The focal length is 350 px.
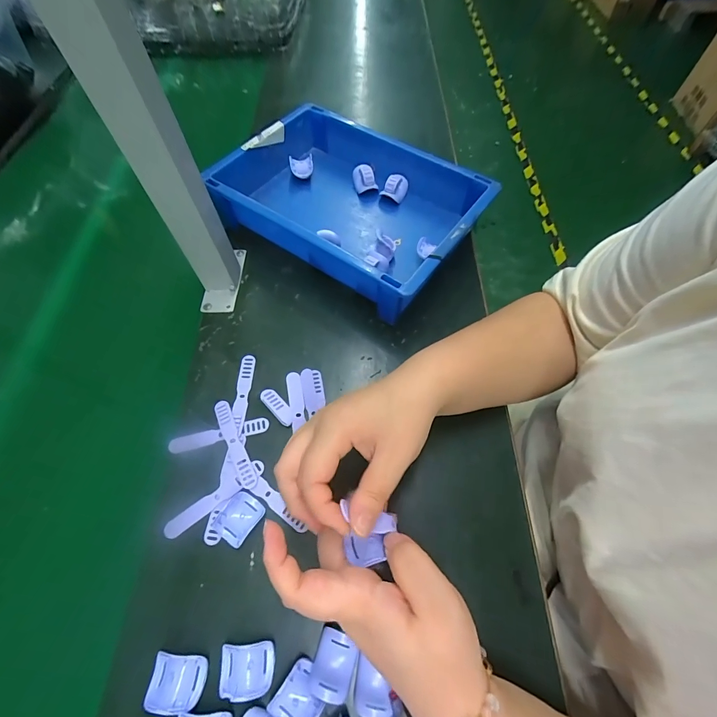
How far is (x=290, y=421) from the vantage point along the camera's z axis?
13.41 inches

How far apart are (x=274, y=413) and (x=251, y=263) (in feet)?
0.702

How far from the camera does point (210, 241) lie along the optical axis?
1.178 feet

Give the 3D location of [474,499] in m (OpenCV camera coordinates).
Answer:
(0.105, 0.128, 0.318)

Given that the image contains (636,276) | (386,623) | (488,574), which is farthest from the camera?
(488,574)

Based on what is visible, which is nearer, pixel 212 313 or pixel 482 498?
pixel 482 498

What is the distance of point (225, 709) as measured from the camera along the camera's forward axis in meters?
0.240

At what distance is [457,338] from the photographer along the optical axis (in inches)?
12.35

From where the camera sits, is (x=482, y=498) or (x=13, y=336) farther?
(x=13, y=336)

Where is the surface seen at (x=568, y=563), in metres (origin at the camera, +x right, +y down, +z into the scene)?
(0.166, 0.162, 0.277)

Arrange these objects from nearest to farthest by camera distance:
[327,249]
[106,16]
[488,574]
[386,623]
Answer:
[386,623] → [106,16] → [488,574] → [327,249]

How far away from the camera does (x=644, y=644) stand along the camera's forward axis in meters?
0.187

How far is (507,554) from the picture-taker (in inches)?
11.50

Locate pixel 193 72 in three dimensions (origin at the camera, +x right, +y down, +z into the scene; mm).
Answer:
(-367, -635, 776)

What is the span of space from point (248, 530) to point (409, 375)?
0.610 ft

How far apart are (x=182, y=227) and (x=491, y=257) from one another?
1328 mm

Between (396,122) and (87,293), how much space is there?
2.495 ft

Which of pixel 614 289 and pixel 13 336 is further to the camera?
pixel 13 336

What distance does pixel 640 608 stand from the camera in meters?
0.192

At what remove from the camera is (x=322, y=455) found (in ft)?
0.730

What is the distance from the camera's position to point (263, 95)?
75.6cm

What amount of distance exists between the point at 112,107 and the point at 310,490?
30.0 centimetres

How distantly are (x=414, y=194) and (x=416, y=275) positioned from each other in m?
0.204
